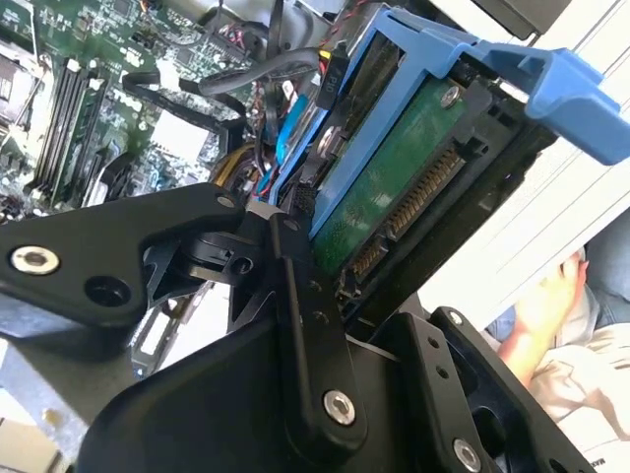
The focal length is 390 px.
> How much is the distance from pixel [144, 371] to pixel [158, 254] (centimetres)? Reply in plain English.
The direct distance between pixel [144, 371] and pixel [158, 254] works out to 35 cm.
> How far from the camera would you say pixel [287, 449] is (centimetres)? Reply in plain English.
Measured from the camera, pixel [287, 449] is 6 cm away.
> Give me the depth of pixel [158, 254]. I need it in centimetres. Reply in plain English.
The depth of pixel [158, 254] is 9 cm.
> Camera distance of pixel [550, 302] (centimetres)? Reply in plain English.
The depth of pixel [550, 302] is 58 cm.
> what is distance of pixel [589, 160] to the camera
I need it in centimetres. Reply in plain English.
The depth of pixel [589, 160] is 40 cm.
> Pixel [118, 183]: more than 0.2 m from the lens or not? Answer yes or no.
Yes
